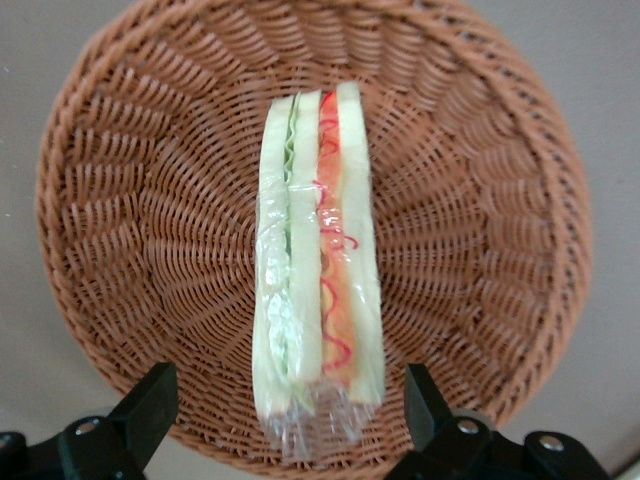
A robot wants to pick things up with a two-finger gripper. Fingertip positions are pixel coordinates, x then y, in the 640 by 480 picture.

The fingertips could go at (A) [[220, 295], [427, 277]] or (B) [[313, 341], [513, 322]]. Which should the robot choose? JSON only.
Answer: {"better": "A", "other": "finger_hits_object"}

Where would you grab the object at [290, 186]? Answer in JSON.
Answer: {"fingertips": [[227, 312], [419, 290]]}

